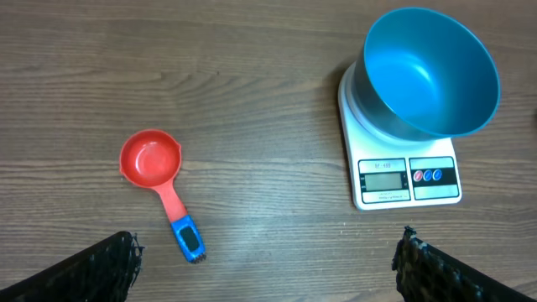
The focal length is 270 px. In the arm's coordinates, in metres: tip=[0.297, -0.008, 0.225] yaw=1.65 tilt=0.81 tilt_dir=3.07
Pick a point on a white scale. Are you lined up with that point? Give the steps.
White scale: pixel (404, 170)
Spot straight below the gripper: (235, 247)
Offset right in the image ≈ 0.211 m
Offset up in the image ≈ 0.097 m
Image right, in the arm's axes = (cos(yaw), sin(yaw)) = (cos(1.65), sin(1.65)) = (-0.079, 0.997)
Image up, in the arm's axes = (-sin(yaw), cos(yaw)) = (-0.997, -0.079)
Move = offset right × image right + offset up × image up = 0.211 × (-0.079, 0.997) + 0.097 × (-0.997, -0.079) = (-0.113, 0.203) m
Goal = tip + move = (0.297, -0.008) + (-0.113, 0.203) = (0.184, 0.195) m
Length of the move = √((-0.113)² + 0.203²) = 0.232 m
Lined up (within 0.02 m)? 0.232 ≥ 0.02, so no
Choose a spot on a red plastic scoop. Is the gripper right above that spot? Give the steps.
Red plastic scoop: pixel (149, 158)
Spot straight below the gripper: (235, 247)
Offset right in the image ≈ -0.105 m
Offset up in the image ≈ 0.097 m
Image right, in the arm's axes = (cos(yaw), sin(yaw)) = (cos(1.65), sin(1.65)) = (-0.079, 0.997)
Image up, in the arm's axes = (-sin(yaw), cos(yaw)) = (-0.997, -0.079)
Move = offset right × image right + offset up × image up = -0.105 × (-0.079, 0.997) + 0.097 × (-0.997, -0.079) = (-0.088, -0.112) m
Goal = tip + move = (0.297, -0.008) + (-0.088, -0.112) = (0.209, -0.120) m
Length of the move = √((-0.088)² + (-0.112)²) = 0.142 m
Lined up (within 0.02 m)? 0.142 ≥ 0.02, so no
